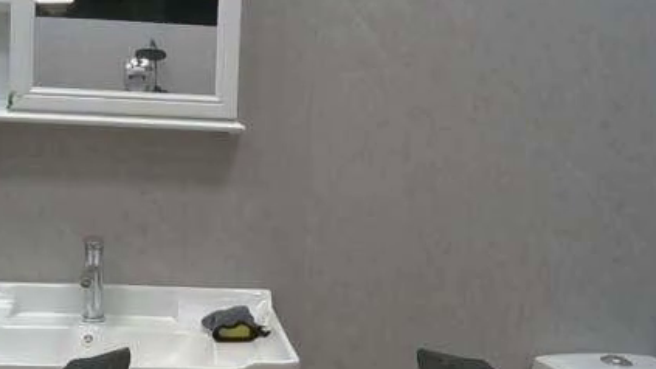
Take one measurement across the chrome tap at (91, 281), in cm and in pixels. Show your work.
Real size ≈ 19.0 cm
Endpoints: (91, 237), (92, 321)
Size in the image = sqrt((92 - 91)^2 + (321 - 237)^2) = 84 px
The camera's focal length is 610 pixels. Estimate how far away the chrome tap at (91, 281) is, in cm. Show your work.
Depth = focal length * real size / size in the image = 610 * 19.0 / 84 = 138.0 cm
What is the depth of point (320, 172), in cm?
144.7
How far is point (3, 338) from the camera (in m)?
1.28
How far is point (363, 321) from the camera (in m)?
1.49
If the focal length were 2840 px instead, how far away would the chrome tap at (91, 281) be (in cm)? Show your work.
Depth = focal length * real size / size in the image = 2840 * 19.0 / 84 = 642.4 cm
